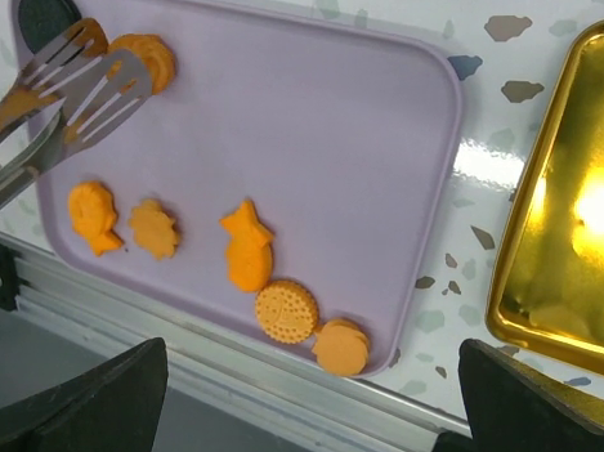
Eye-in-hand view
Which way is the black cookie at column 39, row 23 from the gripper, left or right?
Left.

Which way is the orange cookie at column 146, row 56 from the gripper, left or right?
Left.

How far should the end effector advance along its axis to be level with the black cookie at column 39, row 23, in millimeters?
261 mm.

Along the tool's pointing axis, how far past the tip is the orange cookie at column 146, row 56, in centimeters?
21.9 cm.

